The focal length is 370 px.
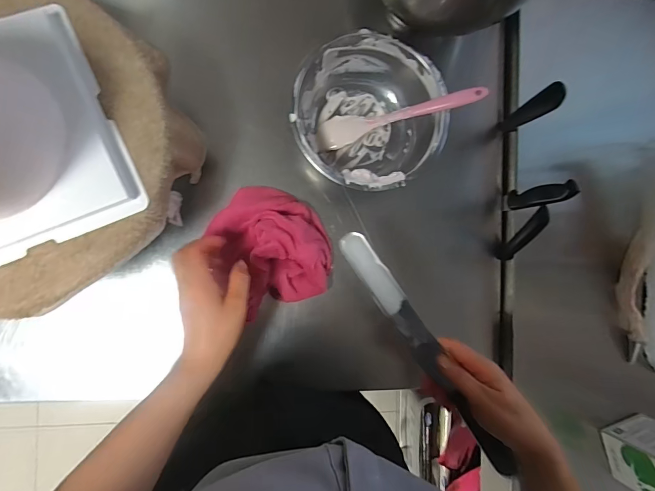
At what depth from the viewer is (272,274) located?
1.478 feet

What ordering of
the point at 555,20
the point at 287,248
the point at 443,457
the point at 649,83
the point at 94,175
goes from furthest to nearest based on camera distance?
the point at 443,457 > the point at 555,20 > the point at 649,83 > the point at 287,248 > the point at 94,175

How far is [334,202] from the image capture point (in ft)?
1.637

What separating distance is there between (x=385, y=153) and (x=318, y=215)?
0.126 meters

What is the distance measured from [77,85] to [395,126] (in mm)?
352

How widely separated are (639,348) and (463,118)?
16.58 inches

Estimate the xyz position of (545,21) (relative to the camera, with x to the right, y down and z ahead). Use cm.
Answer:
(38.8, -39.8, 65.7)

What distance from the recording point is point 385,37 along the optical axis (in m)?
0.423

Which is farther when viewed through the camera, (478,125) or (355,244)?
(478,125)

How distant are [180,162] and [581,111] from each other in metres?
0.625

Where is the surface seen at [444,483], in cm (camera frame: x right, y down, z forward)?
(31.9, 64.8, 100.8)

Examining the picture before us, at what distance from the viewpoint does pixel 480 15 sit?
1.423 ft

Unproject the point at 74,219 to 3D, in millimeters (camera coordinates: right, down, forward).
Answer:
(-218, -22, 318)

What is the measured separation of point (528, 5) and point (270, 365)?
76.1cm

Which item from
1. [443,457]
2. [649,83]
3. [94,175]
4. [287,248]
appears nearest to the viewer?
[94,175]

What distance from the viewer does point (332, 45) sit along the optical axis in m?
0.419

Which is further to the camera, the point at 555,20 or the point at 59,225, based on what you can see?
the point at 555,20

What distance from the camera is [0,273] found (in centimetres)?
31.2

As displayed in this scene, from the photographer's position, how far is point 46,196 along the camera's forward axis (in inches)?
12.00

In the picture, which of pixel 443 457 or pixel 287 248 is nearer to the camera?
pixel 287 248

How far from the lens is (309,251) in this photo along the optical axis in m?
0.450

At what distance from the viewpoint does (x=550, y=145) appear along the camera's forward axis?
637 mm

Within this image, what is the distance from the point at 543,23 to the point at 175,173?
0.696 meters
